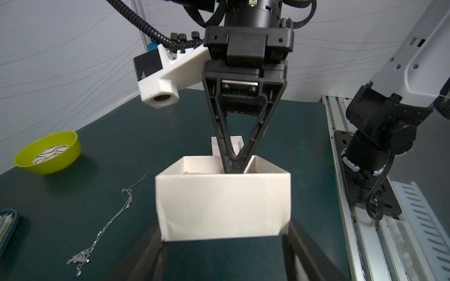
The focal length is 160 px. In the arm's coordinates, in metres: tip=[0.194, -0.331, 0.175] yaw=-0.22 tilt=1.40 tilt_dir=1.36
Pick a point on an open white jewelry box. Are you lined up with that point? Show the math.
Open white jewelry box: pixel (222, 204)
Spot straight below the gripper: (222, 224)
Offset right in the picture ≈ 0.002 m
Offset up in the picture ≈ -0.004 m
Picture right, in the arm's axes = (cos(yaw), sin(yaw)) = (cos(-0.22), sin(-0.22)) = (0.976, -0.218)
Picture up, in the arm's axes = (-sin(yaw), cos(yaw)) = (0.218, 0.976)
Move = offset right × picture right + offset up × picture up = 0.002 × (0.976, -0.218) + (-0.004) × (0.218, 0.976) = (0.001, -0.004) m
New position = tip + move = (0.194, -0.331) + (0.001, -0.004) = (0.195, -0.335) m
Distance to move = √(0.001² + (-0.004)²) = 0.004 m
Lined up (within 0.02 m)? 0.004 < 0.02, so yes
